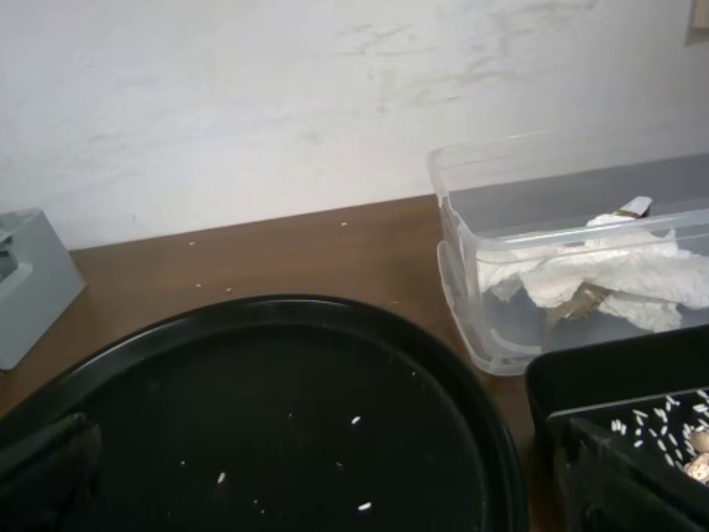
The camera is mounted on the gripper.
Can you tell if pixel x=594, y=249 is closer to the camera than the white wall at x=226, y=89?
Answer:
Yes
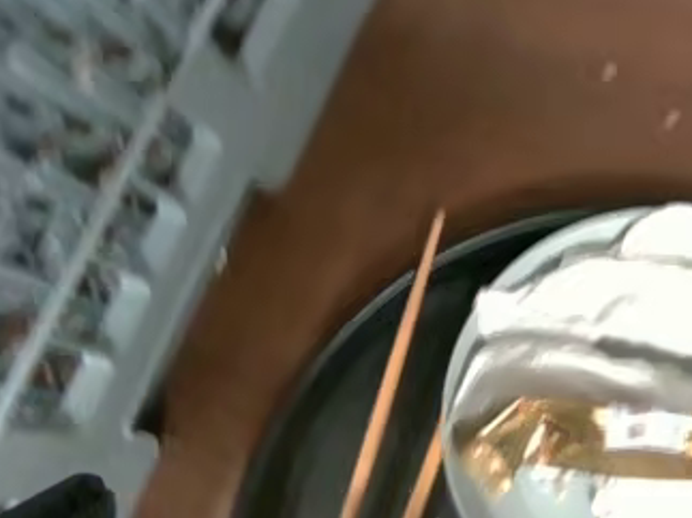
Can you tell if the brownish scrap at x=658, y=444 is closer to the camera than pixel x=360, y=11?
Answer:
Yes
